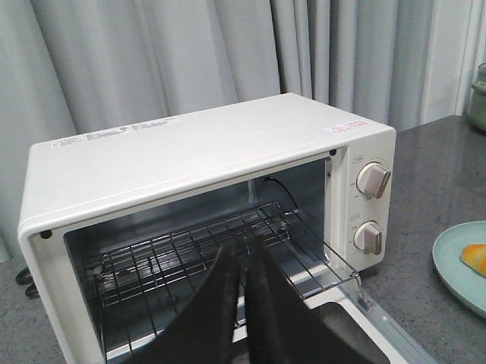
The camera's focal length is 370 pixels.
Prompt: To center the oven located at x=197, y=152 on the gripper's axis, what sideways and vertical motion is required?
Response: Left by 1.6 inches and down by 1.7 inches.

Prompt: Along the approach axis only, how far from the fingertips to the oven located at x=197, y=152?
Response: Around 10.0 inches.

